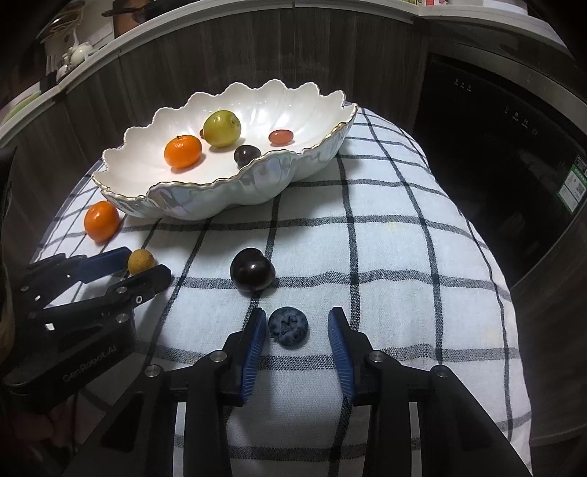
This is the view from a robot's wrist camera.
I'd like the distance from the camera to point column 159, row 172. [cm] 23.1 centimetres
How far does point column 289, row 72 sit from point column 144, row 206? [cm] 64.7 centimetres
What's the camera depth reading for point column 423, row 85? [cm] 47.5 centimetres
